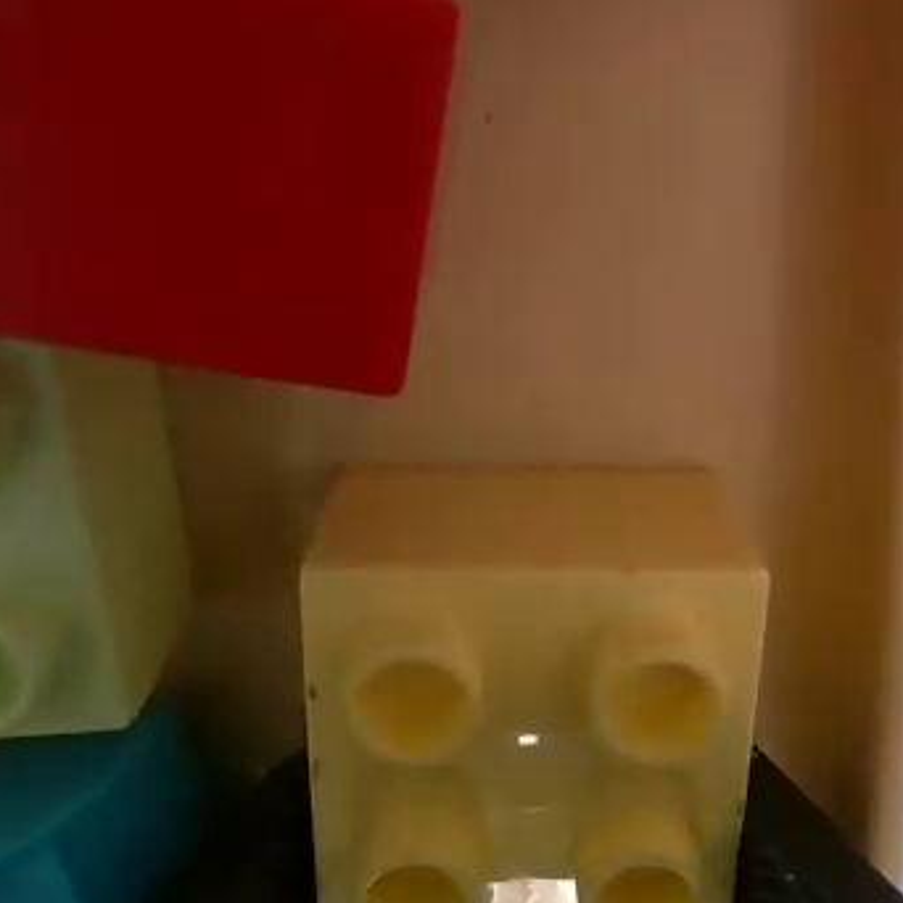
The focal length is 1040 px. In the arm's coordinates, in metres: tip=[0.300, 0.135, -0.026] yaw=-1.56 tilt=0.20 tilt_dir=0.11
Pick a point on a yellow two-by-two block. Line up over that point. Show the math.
Yellow two-by-two block: at (537, 637)
Spot straight below the gripper: (521, 804)
Gap right in the picture ≈ 0.001 m
Gap up in the picture ≈ 0.026 m
Picture right, in the arm's axes = (cos(yaw), sin(yaw)) = (cos(-1.56), sin(-1.56)) = (0.011, -1.000)
Picture up, in the arm's axes = (-sin(yaw), cos(yaw)) = (1.000, 0.011)
Move = gap right × picture right + gap up × picture up = 0.001 × (0.011, -1.000) + 0.026 × (1.000, 0.011) = (0.026, -0.001) m
Target = tip + move = (0.300, 0.135) + (0.026, -0.001) = (0.326, 0.134) m
Length of the move = √(0.026² + (-0.001)²) = 0.026 m
Already lined up (within 0.02 m)? 0.026 ≥ 0.02, so no
